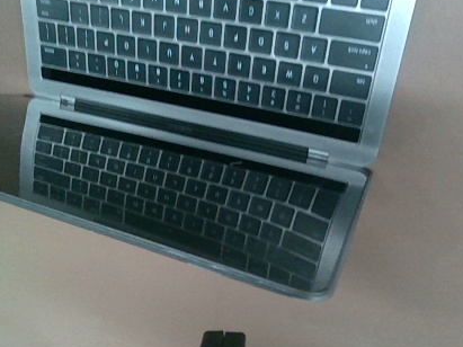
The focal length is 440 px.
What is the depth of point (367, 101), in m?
0.294
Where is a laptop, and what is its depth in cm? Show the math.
Position in the image: (213, 69)
Opposite edges: (28, 114), (386, 114)
Apparent size = 386 - 28 = 358 px
Real size ≈ 27.8 cm
Depth = focal length × real size / apparent size = 440 × 27.8 / 358 = 34.2 cm
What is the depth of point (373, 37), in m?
0.276
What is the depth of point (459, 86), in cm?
27.8
